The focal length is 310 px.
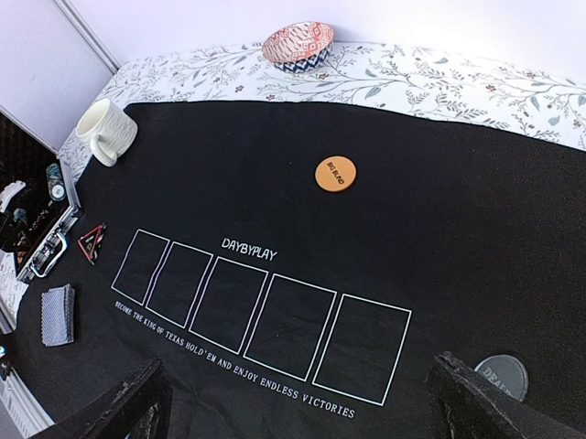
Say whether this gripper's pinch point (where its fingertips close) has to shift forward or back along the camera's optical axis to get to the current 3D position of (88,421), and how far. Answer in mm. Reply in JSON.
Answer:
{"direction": "back", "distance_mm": 40}

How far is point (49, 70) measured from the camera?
0.581m

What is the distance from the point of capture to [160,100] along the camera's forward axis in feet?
1.847

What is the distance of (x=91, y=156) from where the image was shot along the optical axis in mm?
556

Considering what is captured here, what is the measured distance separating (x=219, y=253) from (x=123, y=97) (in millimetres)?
532

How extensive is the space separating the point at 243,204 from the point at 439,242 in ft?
0.767

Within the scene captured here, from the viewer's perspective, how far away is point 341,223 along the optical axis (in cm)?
33.7

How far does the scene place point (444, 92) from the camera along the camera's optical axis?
0.380 metres

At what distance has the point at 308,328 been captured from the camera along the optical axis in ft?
0.970

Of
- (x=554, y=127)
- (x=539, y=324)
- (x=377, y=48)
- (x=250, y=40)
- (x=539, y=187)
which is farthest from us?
(x=250, y=40)

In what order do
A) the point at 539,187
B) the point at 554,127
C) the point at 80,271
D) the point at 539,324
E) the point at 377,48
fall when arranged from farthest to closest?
the point at 377,48 > the point at 80,271 > the point at 554,127 > the point at 539,187 > the point at 539,324

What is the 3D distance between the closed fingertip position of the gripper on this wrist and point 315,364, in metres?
0.205

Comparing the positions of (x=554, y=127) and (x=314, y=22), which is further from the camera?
(x=314, y=22)

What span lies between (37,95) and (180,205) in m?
0.611

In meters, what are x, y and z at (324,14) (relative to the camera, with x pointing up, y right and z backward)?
(0.345, 0.050, -0.448)

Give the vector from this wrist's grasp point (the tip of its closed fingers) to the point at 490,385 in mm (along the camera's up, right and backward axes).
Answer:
(7, 52, 28)

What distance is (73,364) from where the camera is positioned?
1.134 ft

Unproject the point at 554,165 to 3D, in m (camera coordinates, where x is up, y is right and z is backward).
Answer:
(0.065, 0.319, -0.288)

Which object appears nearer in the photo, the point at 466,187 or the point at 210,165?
the point at 466,187

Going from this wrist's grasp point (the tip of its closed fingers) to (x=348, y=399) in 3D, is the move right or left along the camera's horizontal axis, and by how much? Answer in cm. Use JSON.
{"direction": "right", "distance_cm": 4.8}

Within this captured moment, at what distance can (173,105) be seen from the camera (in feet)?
1.742

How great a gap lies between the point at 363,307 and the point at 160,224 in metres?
0.291

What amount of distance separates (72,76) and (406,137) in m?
0.857

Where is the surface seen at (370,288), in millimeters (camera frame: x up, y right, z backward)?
(-70, 75, -297)

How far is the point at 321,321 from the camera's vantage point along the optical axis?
0.969ft

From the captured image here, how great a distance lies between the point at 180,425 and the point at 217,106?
1.532 feet

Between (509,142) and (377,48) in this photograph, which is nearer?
(509,142)
